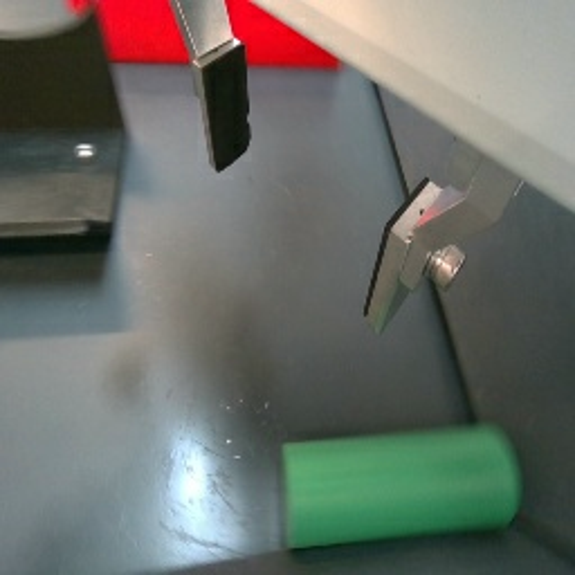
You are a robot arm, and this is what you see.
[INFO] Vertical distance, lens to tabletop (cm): 18.2
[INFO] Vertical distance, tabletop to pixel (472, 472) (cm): 3.1
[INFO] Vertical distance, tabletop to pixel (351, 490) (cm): 3.2
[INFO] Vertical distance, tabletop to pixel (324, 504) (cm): 3.1
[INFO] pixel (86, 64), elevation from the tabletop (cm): 4.5
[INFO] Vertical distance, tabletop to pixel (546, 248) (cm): 5.2
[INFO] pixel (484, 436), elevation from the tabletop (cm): 2.9
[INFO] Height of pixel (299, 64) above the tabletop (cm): 0.0
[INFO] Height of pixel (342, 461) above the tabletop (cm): 3.2
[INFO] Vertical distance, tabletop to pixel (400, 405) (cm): 0.0
